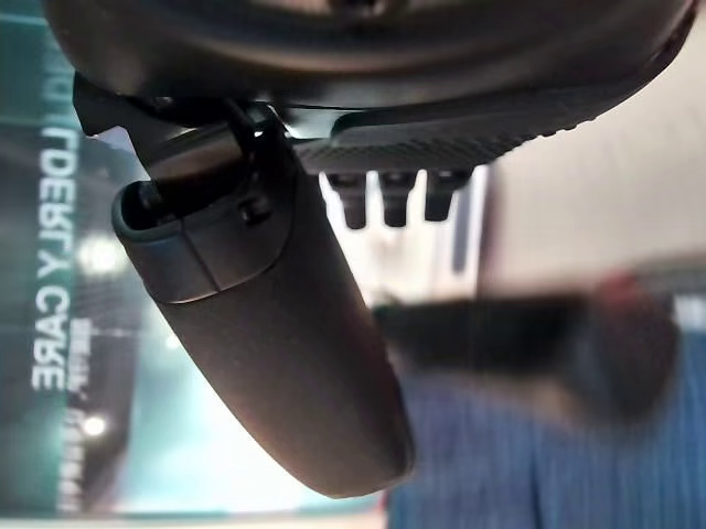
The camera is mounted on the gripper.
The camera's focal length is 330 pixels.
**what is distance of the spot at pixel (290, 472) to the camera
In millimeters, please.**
77 millimeters.

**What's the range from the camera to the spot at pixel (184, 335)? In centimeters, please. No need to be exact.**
6 centimeters.

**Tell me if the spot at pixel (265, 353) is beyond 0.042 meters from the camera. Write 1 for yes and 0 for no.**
1

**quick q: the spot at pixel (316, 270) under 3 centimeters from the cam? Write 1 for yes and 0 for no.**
0

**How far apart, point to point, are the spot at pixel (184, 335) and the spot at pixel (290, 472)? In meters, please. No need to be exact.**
0.04 meters.

